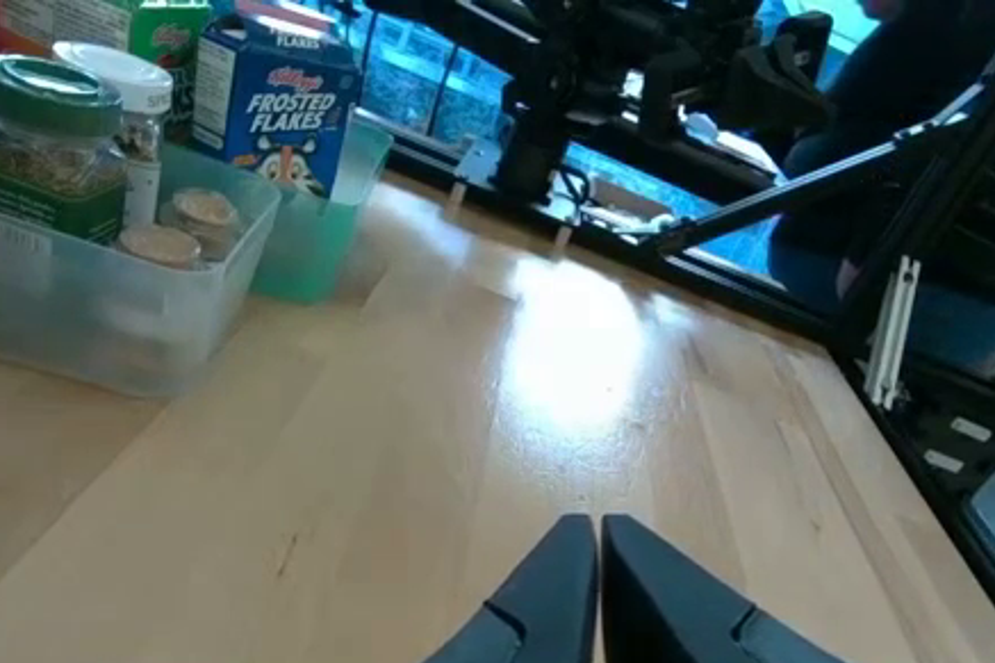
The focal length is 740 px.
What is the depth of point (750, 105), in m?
0.54
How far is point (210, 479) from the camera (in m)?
0.29
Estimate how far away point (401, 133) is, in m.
0.74
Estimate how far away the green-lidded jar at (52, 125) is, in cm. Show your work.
Actual size ≈ 6.0 cm
Edges: (38, 221), (62, 64)
Size in the image = sqrt((62 - 38)^2 + (221 - 64)^2) = 159 px
Depth = focal length * actual size / size in the image = 740 * 6.0 / 159 = 27.9 cm
